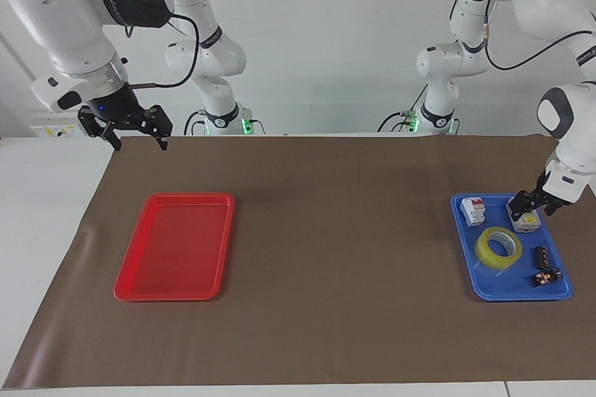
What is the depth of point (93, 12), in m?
0.481
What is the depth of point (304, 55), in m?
1.663
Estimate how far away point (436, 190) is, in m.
1.111
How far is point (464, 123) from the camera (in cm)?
206.8
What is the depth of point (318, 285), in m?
0.919
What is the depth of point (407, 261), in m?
0.965
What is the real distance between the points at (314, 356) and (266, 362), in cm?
11.2
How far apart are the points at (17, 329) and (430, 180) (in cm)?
118.7
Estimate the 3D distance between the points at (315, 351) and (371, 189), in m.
0.518
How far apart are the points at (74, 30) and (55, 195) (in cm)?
82.6
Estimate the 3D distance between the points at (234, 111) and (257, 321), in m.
0.790
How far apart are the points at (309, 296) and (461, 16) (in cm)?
89.6
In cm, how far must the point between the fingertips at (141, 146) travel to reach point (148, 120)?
9.8
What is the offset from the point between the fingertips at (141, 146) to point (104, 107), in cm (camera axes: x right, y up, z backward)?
1.7, 4.2, 14.1
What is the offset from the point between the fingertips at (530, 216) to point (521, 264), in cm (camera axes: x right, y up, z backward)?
2.3, -13.7, -8.1
